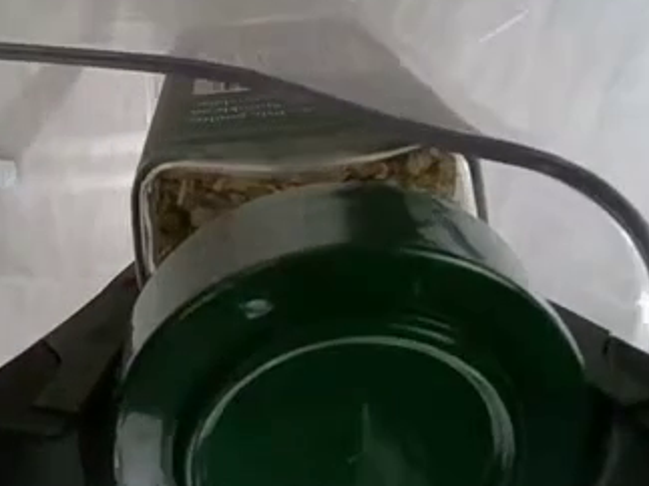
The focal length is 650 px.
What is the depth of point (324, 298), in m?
0.06
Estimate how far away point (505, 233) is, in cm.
20.7
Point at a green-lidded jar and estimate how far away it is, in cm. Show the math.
Pixel: (352, 398)
Endpoints: (127, 358), (579, 358)
Size in the image = 579 − 127 = 452 px
Physical size ≈ 4.4 cm
Depth = focal length × physical size ÷ size in the image = 650 × 4.4 ÷ 452 = 6.3 cm
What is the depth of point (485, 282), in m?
0.06
